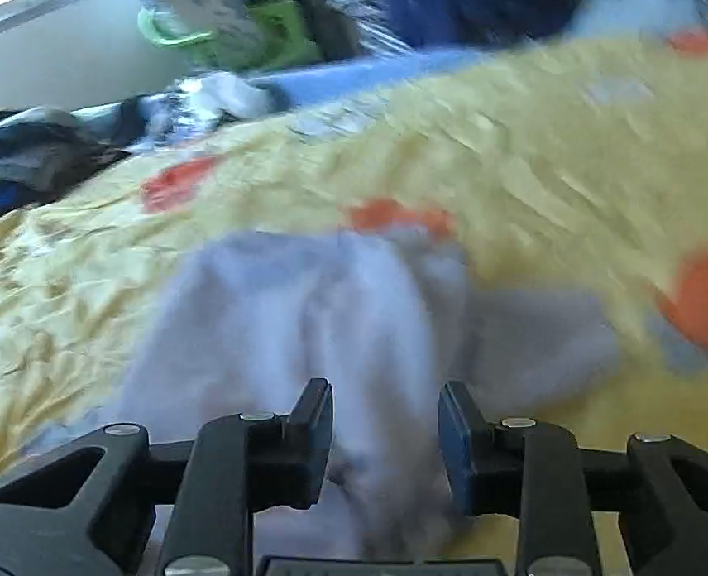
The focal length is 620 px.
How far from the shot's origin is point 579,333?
23.4 cm

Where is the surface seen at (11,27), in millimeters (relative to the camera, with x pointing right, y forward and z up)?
(-1264, 1851, 921)

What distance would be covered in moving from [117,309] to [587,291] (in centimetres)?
30.8

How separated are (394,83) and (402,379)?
0.539m

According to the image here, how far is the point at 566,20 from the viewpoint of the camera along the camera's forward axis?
1385 millimetres

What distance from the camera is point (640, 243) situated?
28.9 cm

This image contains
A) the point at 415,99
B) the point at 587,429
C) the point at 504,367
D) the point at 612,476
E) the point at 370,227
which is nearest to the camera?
the point at 612,476

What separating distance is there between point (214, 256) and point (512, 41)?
1291mm

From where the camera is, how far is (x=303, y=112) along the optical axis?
69.2cm

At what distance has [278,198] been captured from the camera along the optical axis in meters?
0.485

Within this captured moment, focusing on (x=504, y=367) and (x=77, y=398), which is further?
(x=77, y=398)

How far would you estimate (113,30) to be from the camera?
2.137 m

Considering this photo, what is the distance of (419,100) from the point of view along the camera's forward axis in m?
0.599

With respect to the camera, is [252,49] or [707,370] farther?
[252,49]

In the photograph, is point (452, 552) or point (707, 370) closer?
point (452, 552)

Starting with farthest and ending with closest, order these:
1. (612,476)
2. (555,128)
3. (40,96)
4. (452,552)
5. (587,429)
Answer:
(40,96) > (555,128) > (587,429) > (452,552) > (612,476)

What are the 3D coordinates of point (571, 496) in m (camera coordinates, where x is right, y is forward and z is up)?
(0.027, 0.072, -0.027)

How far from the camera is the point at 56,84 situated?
6.611ft

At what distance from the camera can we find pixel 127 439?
0.087 metres

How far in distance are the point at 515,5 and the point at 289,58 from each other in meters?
1.055

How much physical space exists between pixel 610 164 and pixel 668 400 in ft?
0.692

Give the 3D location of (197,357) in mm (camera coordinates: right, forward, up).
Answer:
(-73, 281, -33)

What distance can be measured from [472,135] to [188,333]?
29.3 centimetres
